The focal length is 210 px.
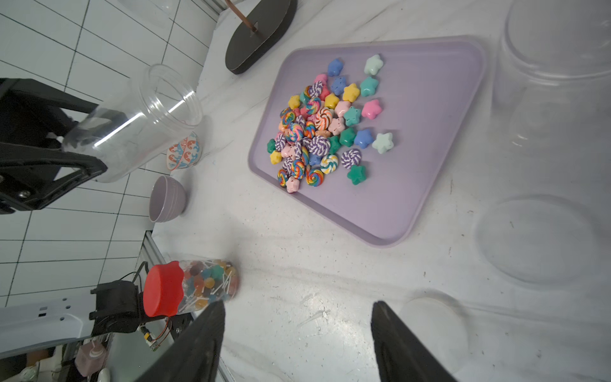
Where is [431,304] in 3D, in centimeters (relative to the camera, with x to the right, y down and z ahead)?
(13.0, 10.2, 20.5)

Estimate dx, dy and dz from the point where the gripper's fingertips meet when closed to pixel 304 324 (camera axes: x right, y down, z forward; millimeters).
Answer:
(9, 117, 193)

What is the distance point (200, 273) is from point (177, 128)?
242 millimetres

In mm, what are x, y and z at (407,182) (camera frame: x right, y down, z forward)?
(123, -8, 237)

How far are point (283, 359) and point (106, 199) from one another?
656mm

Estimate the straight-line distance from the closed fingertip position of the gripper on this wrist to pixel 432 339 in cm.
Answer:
18.3

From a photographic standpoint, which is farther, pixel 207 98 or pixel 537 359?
pixel 207 98

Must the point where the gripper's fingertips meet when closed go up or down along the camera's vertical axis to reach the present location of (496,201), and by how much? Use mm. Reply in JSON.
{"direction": "up", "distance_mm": 42}

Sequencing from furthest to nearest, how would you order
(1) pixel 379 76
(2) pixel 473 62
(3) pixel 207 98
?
(3) pixel 207 98 > (1) pixel 379 76 > (2) pixel 473 62

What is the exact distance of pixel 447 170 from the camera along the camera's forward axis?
217 mm

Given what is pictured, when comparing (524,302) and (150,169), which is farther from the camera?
(150,169)

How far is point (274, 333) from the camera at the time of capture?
1.035ft

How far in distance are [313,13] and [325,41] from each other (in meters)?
0.075

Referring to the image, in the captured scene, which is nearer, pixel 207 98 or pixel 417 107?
pixel 417 107

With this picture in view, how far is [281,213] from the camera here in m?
0.350

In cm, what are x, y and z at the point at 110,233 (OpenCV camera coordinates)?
(-56.7, 12.1, 64.9)

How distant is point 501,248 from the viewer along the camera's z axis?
182 millimetres

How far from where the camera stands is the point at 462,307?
0.191m

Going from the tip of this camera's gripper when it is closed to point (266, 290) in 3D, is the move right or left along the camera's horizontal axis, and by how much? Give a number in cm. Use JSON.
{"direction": "left", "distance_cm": 5.0}

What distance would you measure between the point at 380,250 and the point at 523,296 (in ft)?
0.374

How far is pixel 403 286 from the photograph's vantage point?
8.78 inches

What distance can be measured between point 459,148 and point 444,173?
2.7cm

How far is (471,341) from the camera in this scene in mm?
183

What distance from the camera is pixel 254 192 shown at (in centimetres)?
40.4

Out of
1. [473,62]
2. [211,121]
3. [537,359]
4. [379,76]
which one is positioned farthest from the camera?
[211,121]

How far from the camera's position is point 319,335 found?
0.271 metres

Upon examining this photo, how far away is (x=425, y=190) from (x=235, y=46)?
52.1 cm
